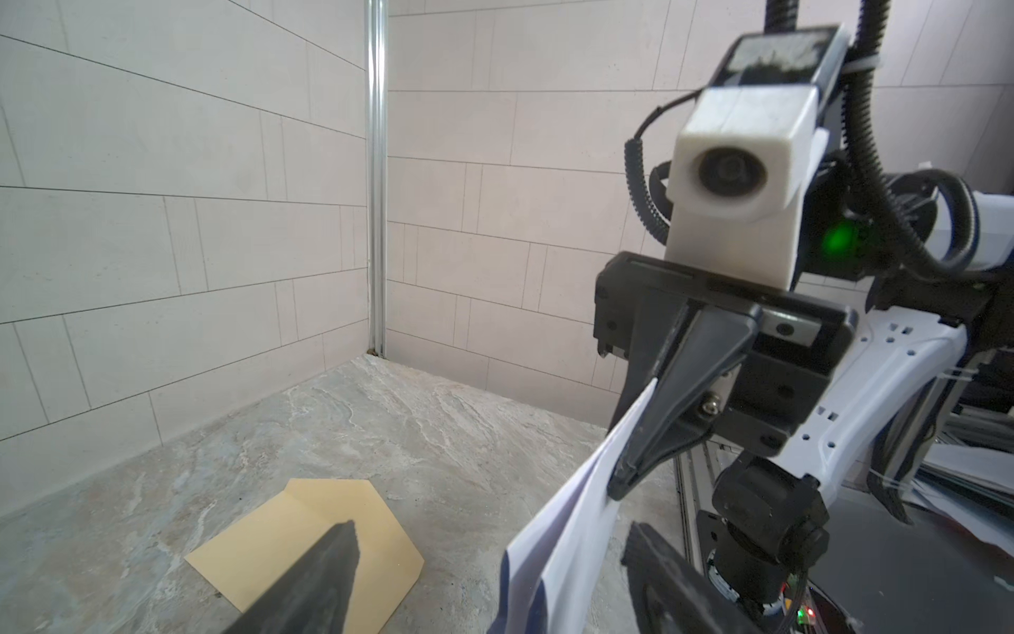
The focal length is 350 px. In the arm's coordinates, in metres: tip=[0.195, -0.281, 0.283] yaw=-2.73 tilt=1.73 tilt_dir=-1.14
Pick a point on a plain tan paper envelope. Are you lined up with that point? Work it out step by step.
Plain tan paper envelope: at (248, 556)
Going straight down, the gripper lands: below the image
Error right in the image ~ -0.239 m
Error up in the image ~ 0.225 m
Image right, in the arm's axes = (cos(yaw), sin(yaw)) = (cos(-2.73), sin(-2.73)) = (-0.916, -0.400)
Image up, in the arm's axes = (-sin(yaw), cos(yaw)) = (0.400, -0.916)
Move = error right * image right + error up * image up = -0.239 * (-0.916, -0.400) + 0.225 * (0.400, -0.916) = (0.309, -0.111) m
Target = tip + move = (0.195, -0.281) + (0.309, -0.111) = (0.504, -0.392) m
Distance to move = sqrt(0.309**2 + (-0.111)**2) = 0.328 m
Lined up (within 0.02 m)? 0.328 >= 0.02, so no
